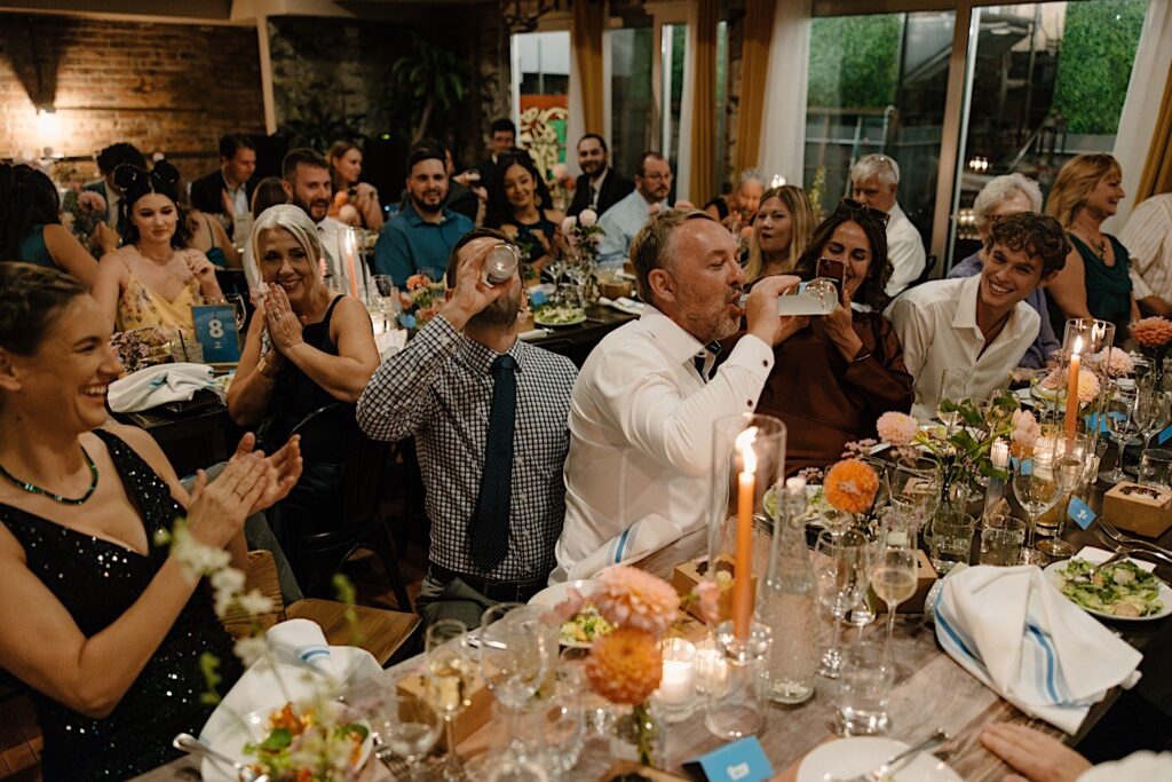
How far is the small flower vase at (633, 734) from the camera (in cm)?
116.5
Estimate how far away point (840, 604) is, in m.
1.450
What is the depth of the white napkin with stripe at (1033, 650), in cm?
137.3
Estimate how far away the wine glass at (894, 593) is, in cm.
137.6
